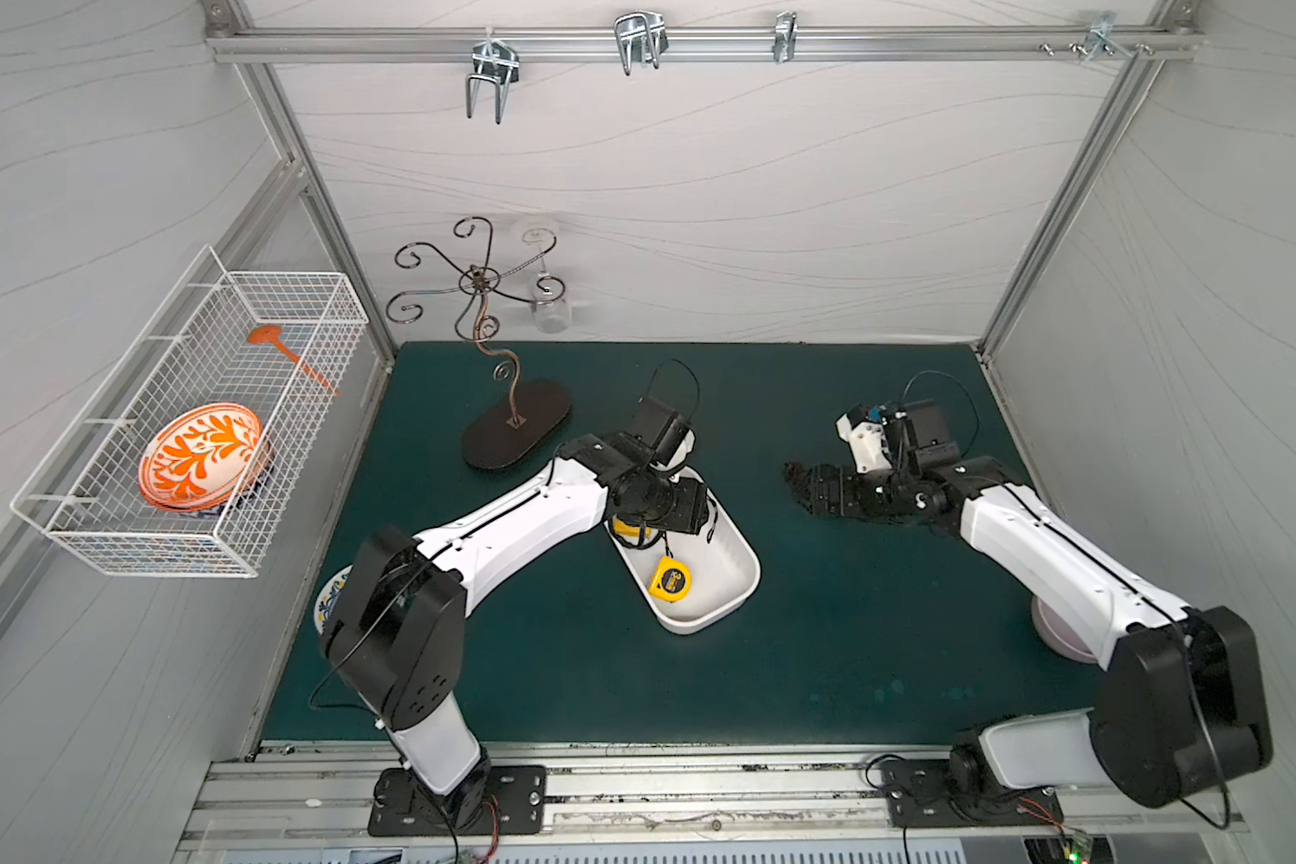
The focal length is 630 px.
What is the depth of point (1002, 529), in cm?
56.1
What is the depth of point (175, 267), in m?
0.716
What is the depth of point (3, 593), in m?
0.506
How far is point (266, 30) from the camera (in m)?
0.818
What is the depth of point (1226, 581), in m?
0.757
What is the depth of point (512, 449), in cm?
106.7
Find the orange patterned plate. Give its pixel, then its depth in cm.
(204, 457), 65.1 cm
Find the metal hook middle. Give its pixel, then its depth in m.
(642, 35), 0.782 m
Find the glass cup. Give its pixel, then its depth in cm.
(551, 311), 102.7 cm
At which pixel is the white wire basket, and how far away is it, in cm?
(196, 447), 64.7 cm
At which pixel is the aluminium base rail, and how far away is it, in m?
(241, 804), 0.757 m
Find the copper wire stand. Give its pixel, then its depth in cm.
(539, 408), 108.8 cm
